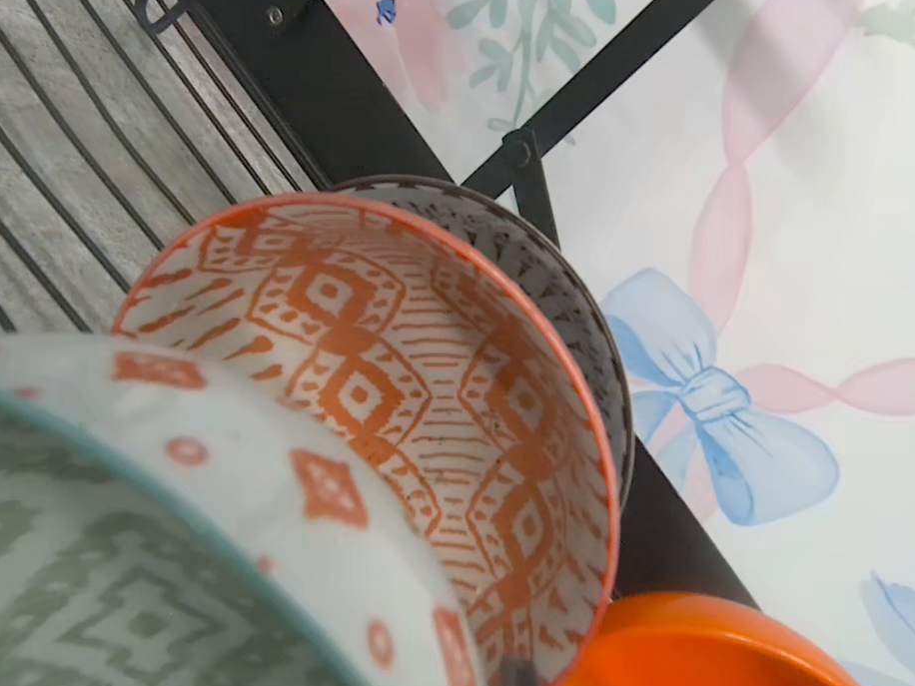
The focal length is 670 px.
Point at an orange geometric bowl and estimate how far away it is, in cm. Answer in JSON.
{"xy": [399, 381], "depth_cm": 17.8}
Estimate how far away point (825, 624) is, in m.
0.361
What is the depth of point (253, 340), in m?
0.169
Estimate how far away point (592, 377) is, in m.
0.154
